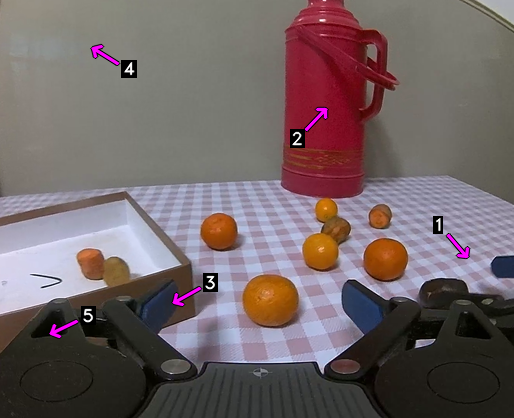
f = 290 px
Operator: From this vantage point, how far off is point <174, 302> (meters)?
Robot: 0.131 m.
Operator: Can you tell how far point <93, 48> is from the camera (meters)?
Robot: 0.458 m.
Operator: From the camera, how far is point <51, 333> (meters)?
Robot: 0.073 m.
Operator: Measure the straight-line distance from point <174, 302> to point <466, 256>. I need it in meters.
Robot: 0.317 m.
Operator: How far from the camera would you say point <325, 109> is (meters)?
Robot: 0.429 m.
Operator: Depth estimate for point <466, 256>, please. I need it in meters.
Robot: 0.270 m.
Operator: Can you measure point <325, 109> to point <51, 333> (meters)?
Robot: 0.445 m.
